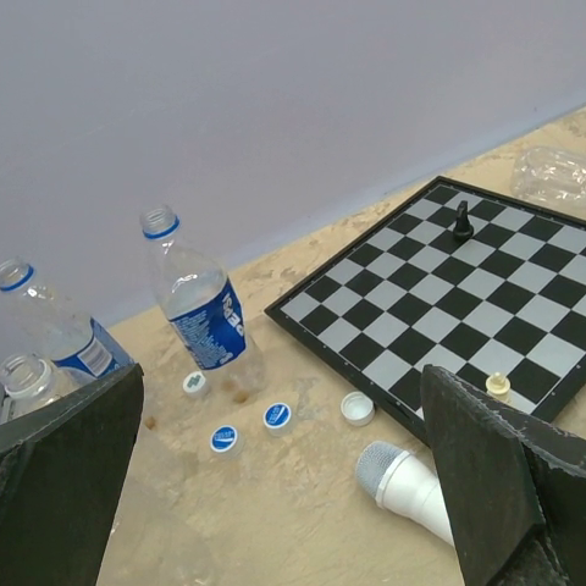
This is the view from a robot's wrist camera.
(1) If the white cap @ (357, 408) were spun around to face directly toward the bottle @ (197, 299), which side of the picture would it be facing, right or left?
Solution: left
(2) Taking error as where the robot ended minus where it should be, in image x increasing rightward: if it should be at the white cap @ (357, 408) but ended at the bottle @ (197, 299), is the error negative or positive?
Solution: negative
